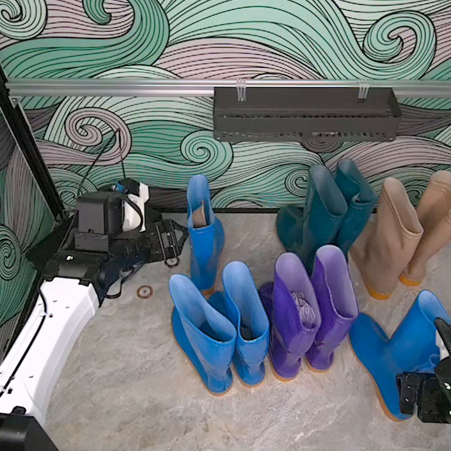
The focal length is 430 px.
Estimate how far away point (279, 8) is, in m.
0.857
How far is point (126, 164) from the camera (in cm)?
114.7
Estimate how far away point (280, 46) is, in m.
0.915
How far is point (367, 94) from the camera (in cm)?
95.6
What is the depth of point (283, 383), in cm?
90.2
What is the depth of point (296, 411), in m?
0.871
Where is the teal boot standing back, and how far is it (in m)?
(306, 228), 0.987 m
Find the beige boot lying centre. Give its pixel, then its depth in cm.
(444, 203), 91.8 cm
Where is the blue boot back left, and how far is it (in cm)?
(206, 342), 69.4 cm
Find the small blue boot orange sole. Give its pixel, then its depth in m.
(207, 234), 0.851 m
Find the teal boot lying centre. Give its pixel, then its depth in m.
(359, 203), 0.890 m
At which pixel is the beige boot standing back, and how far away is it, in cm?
(381, 252), 95.7 cm
